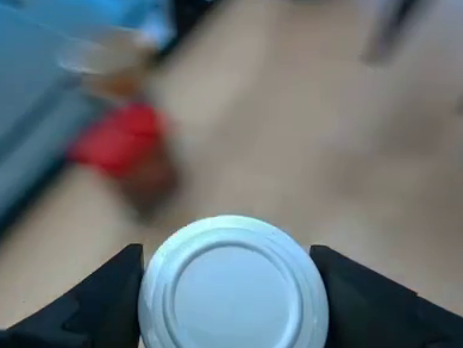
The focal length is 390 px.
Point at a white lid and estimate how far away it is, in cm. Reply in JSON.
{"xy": [231, 303], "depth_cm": 8.8}
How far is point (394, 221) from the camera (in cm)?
29.4
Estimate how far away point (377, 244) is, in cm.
28.7
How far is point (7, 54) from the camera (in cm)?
224.0
